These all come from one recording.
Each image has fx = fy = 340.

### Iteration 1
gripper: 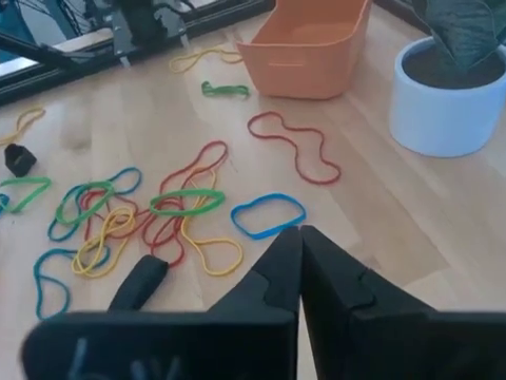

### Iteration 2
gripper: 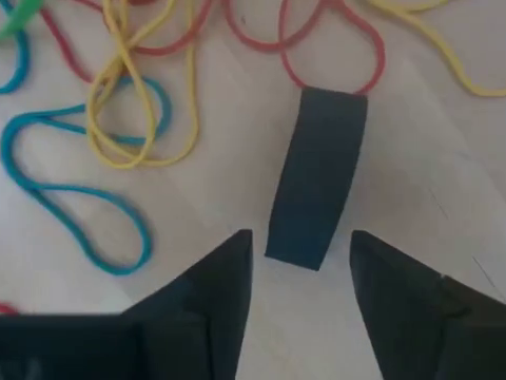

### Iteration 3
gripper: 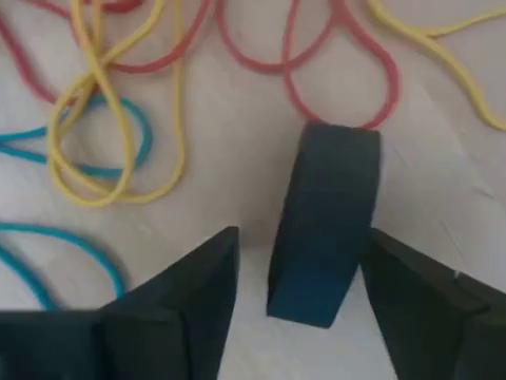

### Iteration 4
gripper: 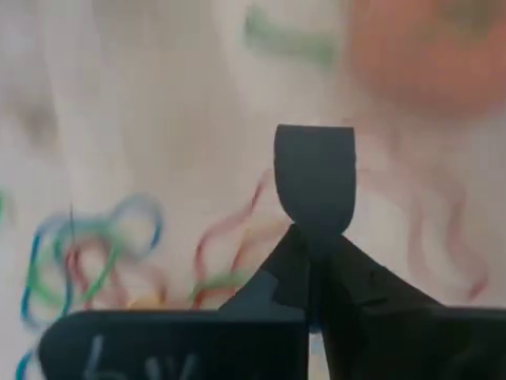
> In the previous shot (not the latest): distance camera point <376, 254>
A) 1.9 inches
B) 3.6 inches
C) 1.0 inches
B
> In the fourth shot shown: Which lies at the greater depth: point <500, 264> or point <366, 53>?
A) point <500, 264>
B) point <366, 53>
B
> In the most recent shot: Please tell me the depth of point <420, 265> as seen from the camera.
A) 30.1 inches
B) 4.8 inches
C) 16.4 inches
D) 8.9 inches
D
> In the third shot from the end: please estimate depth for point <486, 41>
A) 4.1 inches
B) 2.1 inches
A
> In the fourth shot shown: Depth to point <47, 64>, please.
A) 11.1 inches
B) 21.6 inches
A
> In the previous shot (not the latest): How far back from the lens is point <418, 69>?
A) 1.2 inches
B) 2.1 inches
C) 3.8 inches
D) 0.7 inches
C
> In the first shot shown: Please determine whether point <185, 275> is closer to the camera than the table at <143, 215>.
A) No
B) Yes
B
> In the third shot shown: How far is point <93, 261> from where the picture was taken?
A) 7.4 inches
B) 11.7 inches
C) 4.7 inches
C
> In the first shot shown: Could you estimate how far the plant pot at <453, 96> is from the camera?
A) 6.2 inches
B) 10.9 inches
B
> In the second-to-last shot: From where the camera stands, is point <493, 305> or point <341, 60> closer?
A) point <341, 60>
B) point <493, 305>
B
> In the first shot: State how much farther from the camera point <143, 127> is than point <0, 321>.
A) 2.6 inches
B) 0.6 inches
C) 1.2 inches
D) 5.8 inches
D
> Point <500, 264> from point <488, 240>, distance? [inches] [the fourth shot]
0.7 inches
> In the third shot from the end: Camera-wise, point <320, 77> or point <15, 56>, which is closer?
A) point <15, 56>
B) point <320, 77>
B
